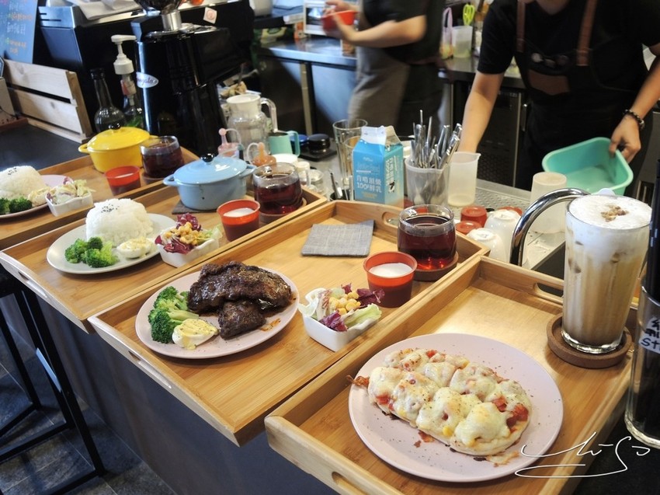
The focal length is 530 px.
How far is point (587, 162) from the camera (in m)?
1.286
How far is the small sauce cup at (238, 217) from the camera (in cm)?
88.6
